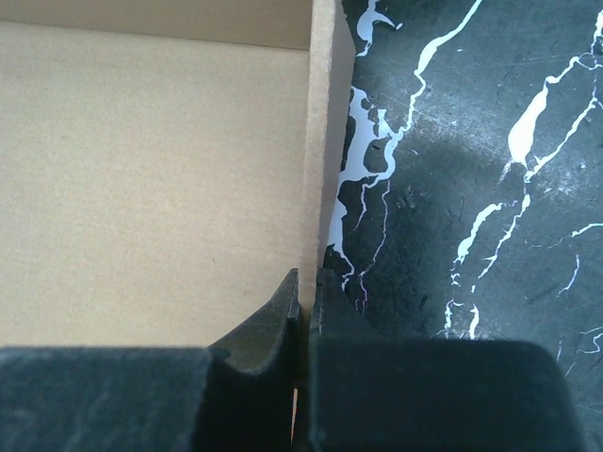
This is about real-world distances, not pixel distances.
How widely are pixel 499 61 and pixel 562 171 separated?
0.148 feet

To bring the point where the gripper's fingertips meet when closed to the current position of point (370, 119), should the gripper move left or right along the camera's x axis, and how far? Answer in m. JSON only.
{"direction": "right", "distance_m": 0.023}

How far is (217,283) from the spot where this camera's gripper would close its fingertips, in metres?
0.050

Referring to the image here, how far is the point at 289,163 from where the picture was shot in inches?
6.42

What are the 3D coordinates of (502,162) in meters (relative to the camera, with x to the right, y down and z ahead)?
(0.074, -0.023, 0.144)

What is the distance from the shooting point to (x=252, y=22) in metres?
0.146

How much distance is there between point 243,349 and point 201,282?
4.34 inches

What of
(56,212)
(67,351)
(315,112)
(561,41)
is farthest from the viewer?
(56,212)

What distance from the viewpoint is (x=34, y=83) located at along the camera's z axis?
187 mm

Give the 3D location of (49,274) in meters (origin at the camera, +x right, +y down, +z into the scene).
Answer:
(-0.119, 0.023, 0.201)

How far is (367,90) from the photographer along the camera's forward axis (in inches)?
6.07

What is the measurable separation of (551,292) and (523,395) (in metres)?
0.140

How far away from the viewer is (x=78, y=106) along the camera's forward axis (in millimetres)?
184

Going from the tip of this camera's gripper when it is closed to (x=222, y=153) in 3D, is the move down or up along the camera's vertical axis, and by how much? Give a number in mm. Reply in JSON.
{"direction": "up", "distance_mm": 49}

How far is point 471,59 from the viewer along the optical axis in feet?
0.467

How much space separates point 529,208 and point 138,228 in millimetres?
161

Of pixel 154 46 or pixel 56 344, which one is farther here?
pixel 56 344

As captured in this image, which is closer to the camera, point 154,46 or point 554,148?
point 554,148

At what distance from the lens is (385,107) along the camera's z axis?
0.153 meters

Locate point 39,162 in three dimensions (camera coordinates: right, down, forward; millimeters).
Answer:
(-118, -29, 193)

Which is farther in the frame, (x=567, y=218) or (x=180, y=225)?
(x=180, y=225)

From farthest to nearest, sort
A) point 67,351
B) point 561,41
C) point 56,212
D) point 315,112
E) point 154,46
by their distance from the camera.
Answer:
point 56,212
point 154,46
point 561,41
point 315,112
point 67,351

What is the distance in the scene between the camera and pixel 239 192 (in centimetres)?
17.1

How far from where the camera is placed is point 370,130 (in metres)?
0.156

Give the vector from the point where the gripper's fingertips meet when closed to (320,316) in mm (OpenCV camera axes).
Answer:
(1, 2, -53)

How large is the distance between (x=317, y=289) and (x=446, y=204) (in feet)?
0.222
